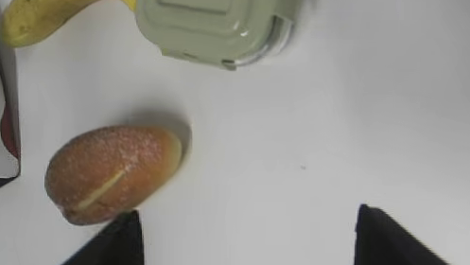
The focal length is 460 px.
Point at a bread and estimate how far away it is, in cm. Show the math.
Location: (105, 171)
Edge pixels: (50, 197), (178, 139)
Size in pixels = √((178 − 50)² + (197 − 139)²) = 141 px
Actual size ≈ 9.4 cm
Distance = focal length × actual size ÷ size in pixels = 460 × 9.4 ÷ 141 = 30.7 cm
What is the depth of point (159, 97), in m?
0.36
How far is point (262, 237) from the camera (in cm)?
32.2
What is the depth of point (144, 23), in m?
0.30
